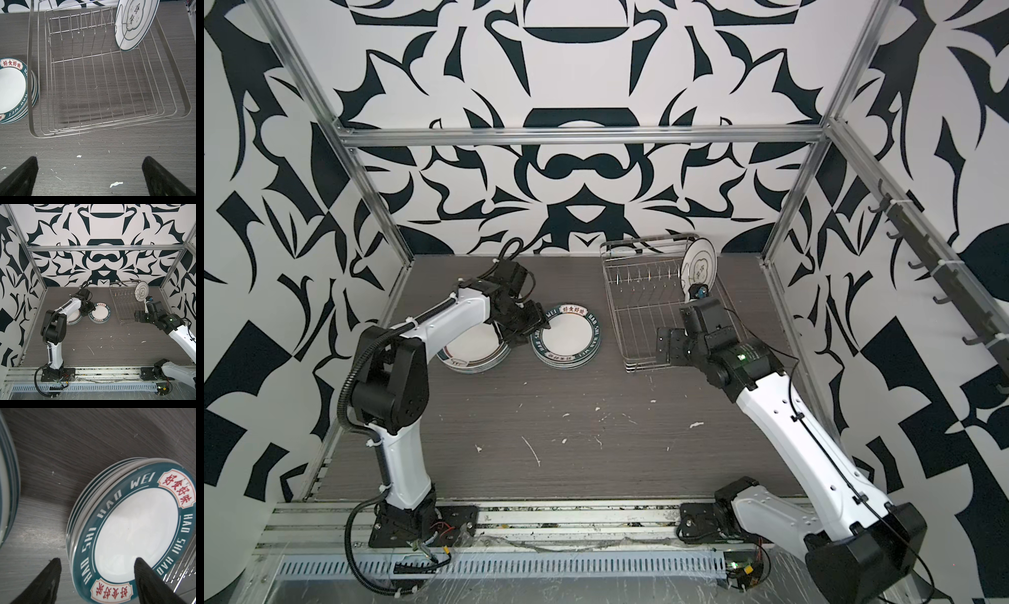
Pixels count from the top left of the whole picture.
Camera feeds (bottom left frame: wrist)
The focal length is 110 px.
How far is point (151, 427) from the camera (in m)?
0.147
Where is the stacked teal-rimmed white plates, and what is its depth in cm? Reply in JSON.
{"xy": [136, 527], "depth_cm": 14.5}
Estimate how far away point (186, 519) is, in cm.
16.1
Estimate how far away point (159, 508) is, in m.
0.147
